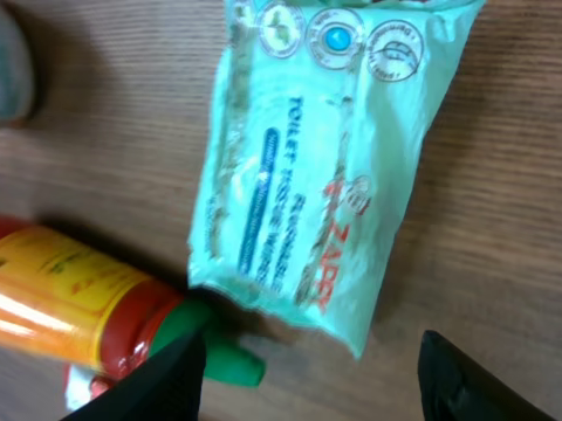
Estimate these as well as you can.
Project the centers of the pale green packet seen at 336,71 and the sauce bottle seen at 40,296 onto the image's horizontal axis. Which end of the resulting interval, left or right, comes from the sauce bottle seen at 40,296?
left
If a cursor that belongs on the pale green packet seen at 336,71 sat on the sauce bottle seen at 40,296 instead, which way would it be off, left or right?
left
First claim: the pale green packet seen at 336,71 is nearer the camera than the sauce bottle seen at 40,296. Second claim: the sauce bottle seen at 40,296 is nearer the camera than the pale green packet seen at 336,71. Which is true, the second claim or the first claim?
the first claim
A helper must lay a rope straight from the camera to one object. Which requires the shortest rope, the sauce bottle seen at 40,296 or the pale green packet seen at 336,71?
the pale green packet
